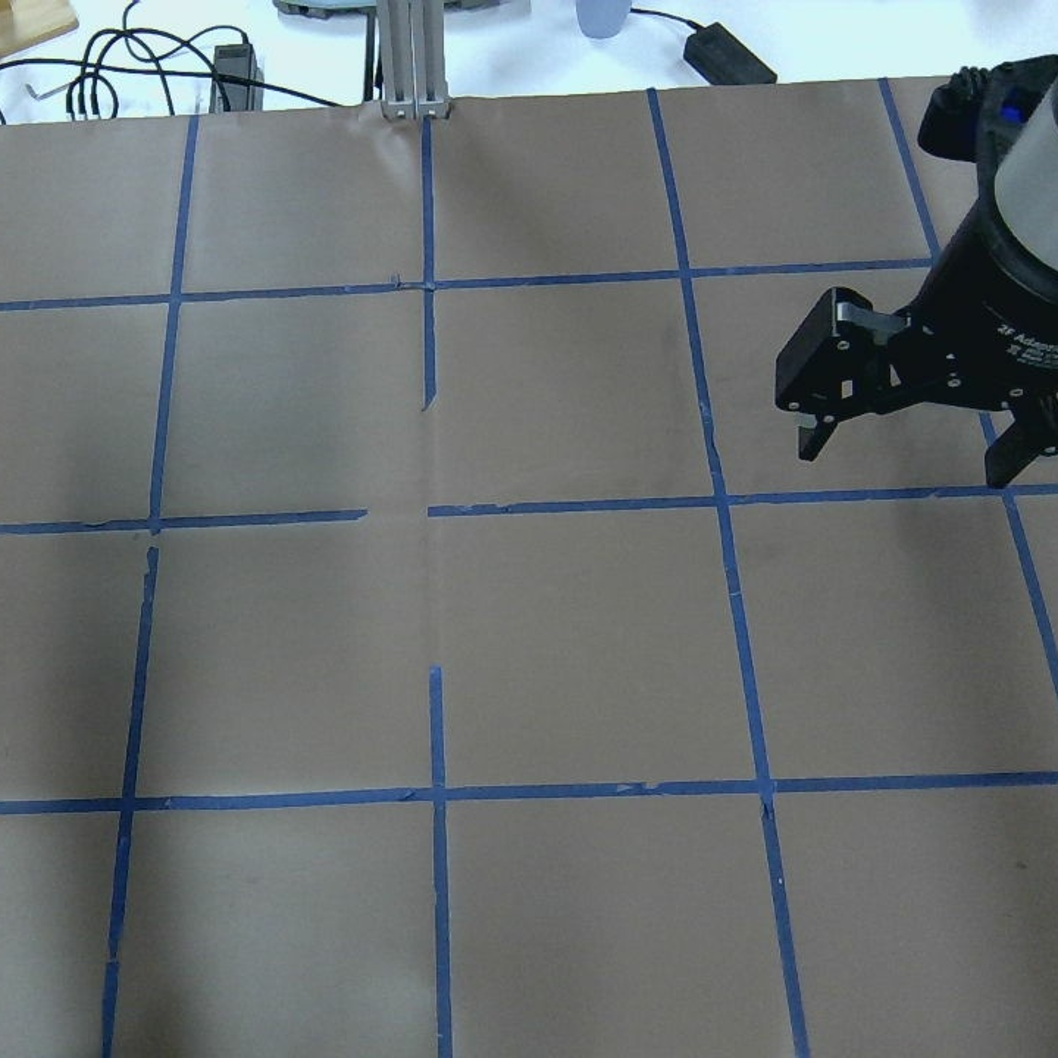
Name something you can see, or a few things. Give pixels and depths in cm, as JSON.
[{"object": "black power adapter", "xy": [237, 83], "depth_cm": 118.6}, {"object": "blue cup on desk", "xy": [597, 18], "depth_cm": 118.8}, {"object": "aluminium frame post", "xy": [412, 33], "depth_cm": 97.0}]
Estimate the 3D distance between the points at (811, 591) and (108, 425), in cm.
63.1
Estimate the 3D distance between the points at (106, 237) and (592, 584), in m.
0.599
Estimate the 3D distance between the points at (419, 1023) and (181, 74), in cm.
105.5
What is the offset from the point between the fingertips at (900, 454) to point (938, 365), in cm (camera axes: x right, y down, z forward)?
-2.4, -3.2, -8.5
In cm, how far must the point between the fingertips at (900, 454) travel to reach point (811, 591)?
33.9
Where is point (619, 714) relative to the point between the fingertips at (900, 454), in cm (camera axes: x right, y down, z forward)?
-8.4, 18.2, 28.2
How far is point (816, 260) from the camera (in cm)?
96.6
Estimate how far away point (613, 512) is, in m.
0.870
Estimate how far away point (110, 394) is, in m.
0.951
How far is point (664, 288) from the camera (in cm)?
96.2
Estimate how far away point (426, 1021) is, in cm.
71.6
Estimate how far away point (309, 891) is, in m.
0.764
